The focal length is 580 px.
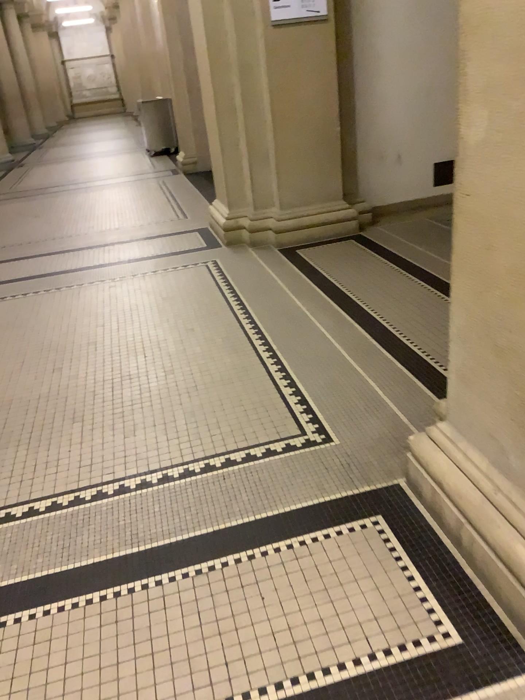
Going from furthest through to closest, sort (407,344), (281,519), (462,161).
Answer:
(407,344) → (281,519) → (462,161)

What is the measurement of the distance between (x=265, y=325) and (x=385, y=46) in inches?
110

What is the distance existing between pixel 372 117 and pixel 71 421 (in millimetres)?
3597

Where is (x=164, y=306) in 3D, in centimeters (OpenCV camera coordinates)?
(-64, -24, 382)

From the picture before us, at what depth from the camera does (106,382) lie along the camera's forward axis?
291 centimetres

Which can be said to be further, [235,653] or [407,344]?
[407,344]

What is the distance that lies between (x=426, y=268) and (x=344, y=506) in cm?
237

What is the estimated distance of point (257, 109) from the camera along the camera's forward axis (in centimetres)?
455

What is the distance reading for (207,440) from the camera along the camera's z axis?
235 centimetres

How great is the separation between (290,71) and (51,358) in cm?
272

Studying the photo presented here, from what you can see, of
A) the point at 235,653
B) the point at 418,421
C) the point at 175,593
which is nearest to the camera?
the point at 235,653

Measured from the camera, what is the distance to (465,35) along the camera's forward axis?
130cm

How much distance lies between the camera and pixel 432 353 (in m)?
2.78

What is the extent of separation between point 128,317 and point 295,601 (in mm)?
2474

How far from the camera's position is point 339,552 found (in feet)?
5.69

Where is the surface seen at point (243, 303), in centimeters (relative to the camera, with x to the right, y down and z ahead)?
(-11, -25, 369)

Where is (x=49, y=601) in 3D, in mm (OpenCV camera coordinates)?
(-611, 747, 1682)

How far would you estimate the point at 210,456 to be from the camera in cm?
224

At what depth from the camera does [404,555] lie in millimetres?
1697

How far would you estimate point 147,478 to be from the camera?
2.16m

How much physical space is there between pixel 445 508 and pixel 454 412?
28 cm

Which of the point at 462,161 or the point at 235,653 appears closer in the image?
the point at 462,161

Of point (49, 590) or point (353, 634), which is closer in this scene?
point (353, 634)
